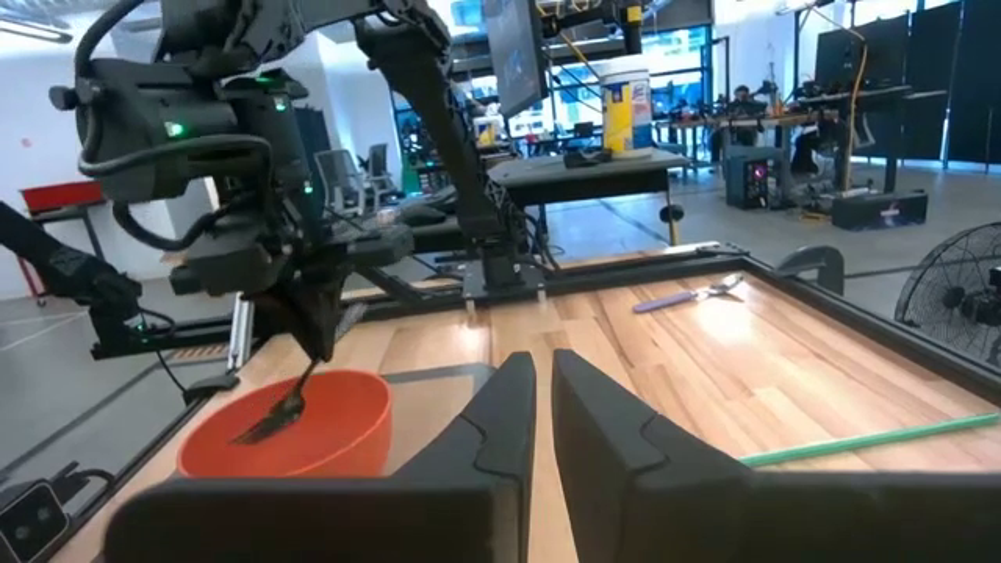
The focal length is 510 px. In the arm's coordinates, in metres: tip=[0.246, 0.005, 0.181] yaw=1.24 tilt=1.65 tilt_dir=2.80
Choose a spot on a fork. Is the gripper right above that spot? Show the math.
Fork: at (285, 410)
Spot straight below the gripper: below the picture
Gap right in the picture ≈ -0.205 m
Gap up in the picture ≈ 0.269 m
Picture right, in the arm's axes = (cos(yaw), sin(yaw)) = (cos(1.24), sin(1.24)) = (0.325, 0.946)
Picture up, in the arm's axes = (-sin(yaw), cos(yaw)) = (-0.946, 0.325)
Move = gap right × picture right + gap up × picture up = -0.205 × (0.325, 0.946) + 0.269 × (-0.946, 0.325) = (-0.321, -0.107) m
New position = tip + move = (0.246, 0.005) + (-0.321, -0.107) = (-0.075, -0.102) m
Distance to move = √((-0.321)² + (-0.107)²) = 0.338 m
Lined up (within 0.02 m)? 0.338 ≥ 0.02, so no
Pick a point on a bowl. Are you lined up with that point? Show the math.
Bowl: at (299, 448)
Spot straight below the gripper: below the picture
Gap right in the picture ≈ -0.202 m
Gap up in the picture ≈ 0.268 m
Picture right, in the arm's axes = (cos(yaw), sin(yaw)) = (cos(1.24), sin(1.24)) = (0.325, 0.946)
Picture up, in the arm's axes = (-sin(yaw), cos(yaw)) = (-0.946, 0.325)
Move = gap right × picture right + gap up × picture up = -0.202 × (0.325, 0.946) + 0.268 × (-0.946, 0.325) = (-0.319, -0.104) m
New position = tip + move = (0.246, 0.005) + (-0.319, -0.104) = (-0.073, -0.099) m
Distance to move = √((-0.319)² + (-0.104)²) = 0.336 m
Lined up (within 0.02 m)? 0.336 ≥ 0.02, so no
